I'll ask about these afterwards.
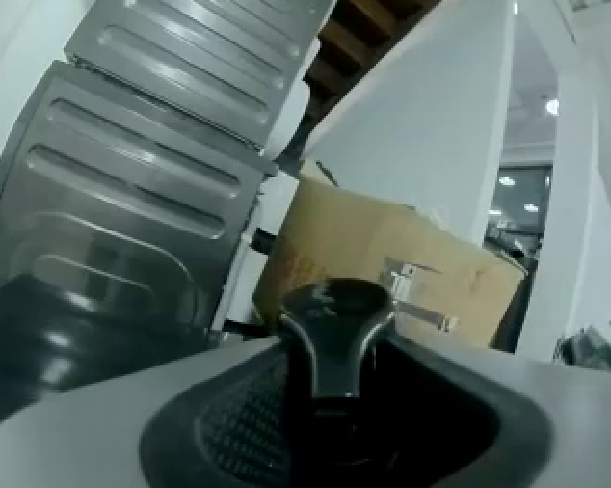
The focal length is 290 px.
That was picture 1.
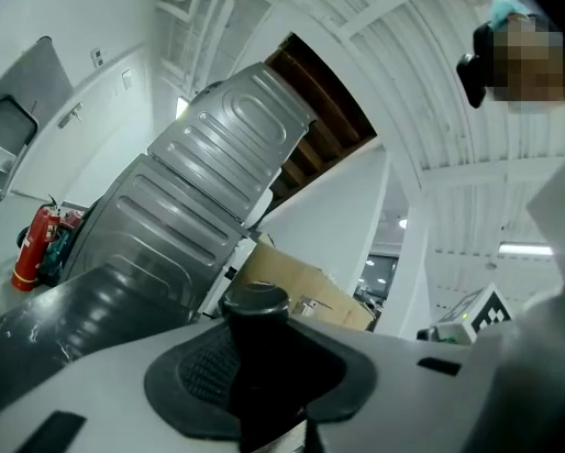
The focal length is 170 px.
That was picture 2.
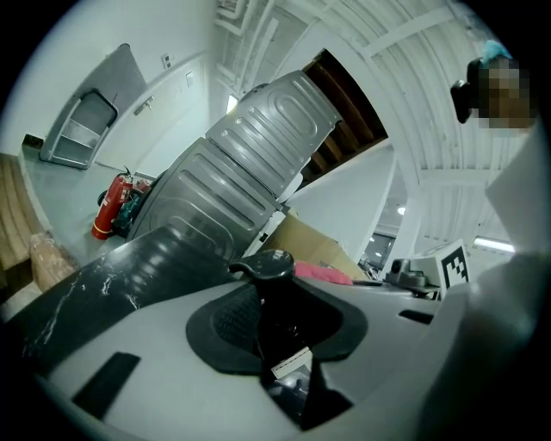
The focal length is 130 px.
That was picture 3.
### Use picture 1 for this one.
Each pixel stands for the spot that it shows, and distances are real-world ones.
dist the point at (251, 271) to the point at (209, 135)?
about 797 mm

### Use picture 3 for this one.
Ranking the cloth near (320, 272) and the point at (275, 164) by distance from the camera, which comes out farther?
the point at (275, 164)

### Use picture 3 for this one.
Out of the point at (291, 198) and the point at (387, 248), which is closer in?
the point at (291, 198)

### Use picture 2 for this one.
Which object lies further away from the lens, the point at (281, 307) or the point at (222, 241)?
the point at (222, 241)

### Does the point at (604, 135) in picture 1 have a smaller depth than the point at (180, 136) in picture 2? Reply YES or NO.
NO

